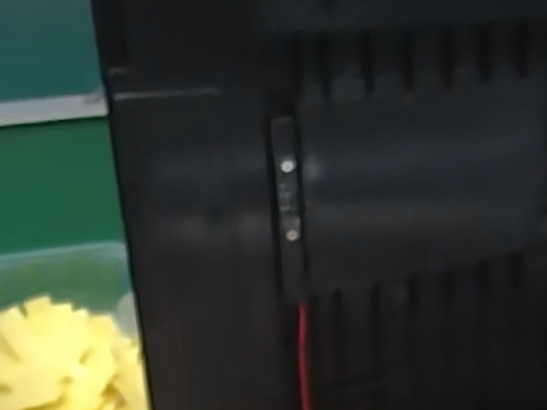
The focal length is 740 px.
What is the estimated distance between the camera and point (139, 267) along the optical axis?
28.5 centimetres

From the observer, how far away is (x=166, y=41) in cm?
27.3

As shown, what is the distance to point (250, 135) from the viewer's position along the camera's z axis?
11.20 inches

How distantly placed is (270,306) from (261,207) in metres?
0.04

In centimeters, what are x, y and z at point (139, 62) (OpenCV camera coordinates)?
(-4.7, -5.0, 27.1)

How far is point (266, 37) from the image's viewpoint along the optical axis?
285mm

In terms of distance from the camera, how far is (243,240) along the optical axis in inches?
11.60

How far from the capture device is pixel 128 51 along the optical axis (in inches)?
10.60

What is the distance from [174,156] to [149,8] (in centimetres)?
5.3

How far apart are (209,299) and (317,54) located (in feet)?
0.61

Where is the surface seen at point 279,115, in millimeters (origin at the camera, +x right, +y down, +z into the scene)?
(3, -34, 291)

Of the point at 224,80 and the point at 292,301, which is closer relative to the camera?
the point at 224,80

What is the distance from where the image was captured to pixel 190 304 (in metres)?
0.29

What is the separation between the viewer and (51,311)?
448 mm

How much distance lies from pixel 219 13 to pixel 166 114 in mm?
42

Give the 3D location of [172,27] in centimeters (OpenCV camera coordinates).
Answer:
(-3.5, -6.3, 27.2)

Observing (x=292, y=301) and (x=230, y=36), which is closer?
(x=230, y=36)

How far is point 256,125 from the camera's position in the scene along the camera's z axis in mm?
285

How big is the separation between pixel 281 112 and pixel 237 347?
0.10m

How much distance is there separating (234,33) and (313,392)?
155mm
